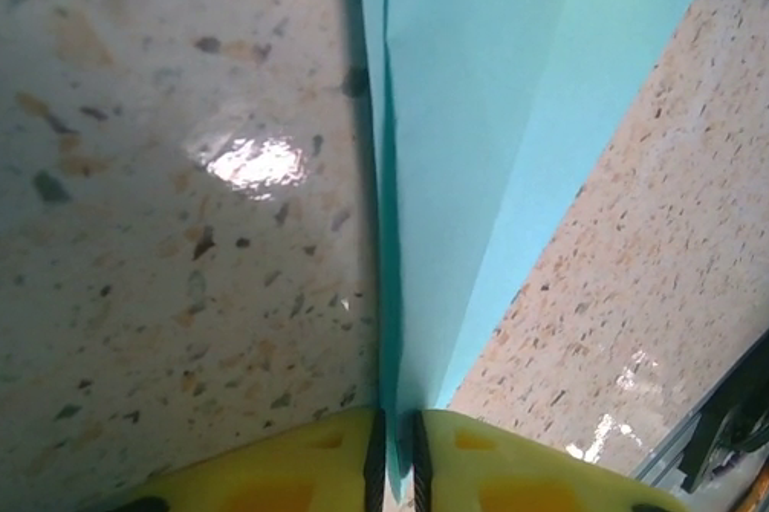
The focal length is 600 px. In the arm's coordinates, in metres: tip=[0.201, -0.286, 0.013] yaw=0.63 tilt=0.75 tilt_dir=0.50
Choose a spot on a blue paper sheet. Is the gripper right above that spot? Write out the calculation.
Blue paper sheet: at (529, 3)
Where the gripper would land: (396, 433)
Gap right in the picture ≈ 0.025 m
Gap up in the picture ≈ 0.061 m
Picture right, in the arm's axes = (cos(yaw), sin(yaw)) = (cos(0.63), sin(0.63)) = (0.808, 0.589)
Picture up, in the arm's axes = (-sin(yaw), cos(yaw)) = (-0.589, 0.808)
Move = gap right × picture right + gap up × picture up = 0.025 × (0.808, 0.589) + 0.061 × (-0.589, 0.808) = (-0.016, 0.064) m
Target = tip + move = (0.201, -0.286) + (-0.016, 0.064) = (0.185, -0.222) m
Length of the move = √((-0.016)² + 0.064²) = 0.066 m
Lined up (within 0.02 m)? 0.066 ≥ 0.02, so no
